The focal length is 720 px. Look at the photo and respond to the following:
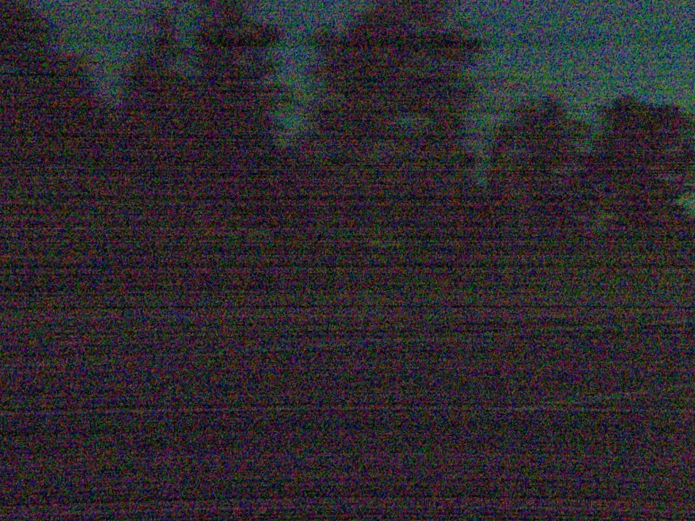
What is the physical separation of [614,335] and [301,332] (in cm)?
451

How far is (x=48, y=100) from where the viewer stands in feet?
166

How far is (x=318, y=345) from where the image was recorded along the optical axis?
901 centimetres

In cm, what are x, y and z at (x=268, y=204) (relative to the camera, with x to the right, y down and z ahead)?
(-486, -333, 4520)

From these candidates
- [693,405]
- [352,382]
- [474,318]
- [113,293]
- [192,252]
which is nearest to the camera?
[693,405]

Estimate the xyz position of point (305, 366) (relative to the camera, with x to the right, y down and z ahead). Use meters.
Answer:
(-0.43, 1.08, 7.71)

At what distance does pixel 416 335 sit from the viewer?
9.99m

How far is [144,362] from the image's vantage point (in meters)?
7.94

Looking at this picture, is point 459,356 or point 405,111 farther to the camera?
point 405,111

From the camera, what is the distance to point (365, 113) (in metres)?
56.1

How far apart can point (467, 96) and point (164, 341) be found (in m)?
55.5

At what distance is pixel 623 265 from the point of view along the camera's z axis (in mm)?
13478

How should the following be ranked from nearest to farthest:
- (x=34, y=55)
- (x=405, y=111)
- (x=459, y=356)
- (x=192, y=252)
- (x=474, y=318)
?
(x=459, y=356) → (x=192, y=252) → (x=474, y=318) → (x=34, y=55) → (x=405, y=111)

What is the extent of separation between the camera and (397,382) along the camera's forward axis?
7.03 meters

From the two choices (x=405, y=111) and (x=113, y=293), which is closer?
(x=113, y=293)

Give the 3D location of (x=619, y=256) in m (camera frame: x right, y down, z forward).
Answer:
(5.25, -0.06, 13.53)

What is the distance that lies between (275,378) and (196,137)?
43.9m

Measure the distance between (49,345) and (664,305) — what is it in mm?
10773

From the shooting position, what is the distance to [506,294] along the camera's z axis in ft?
39.6

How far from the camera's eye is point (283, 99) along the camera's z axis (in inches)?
2882

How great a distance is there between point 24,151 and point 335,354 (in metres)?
35.5

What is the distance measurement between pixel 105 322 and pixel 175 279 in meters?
1.01
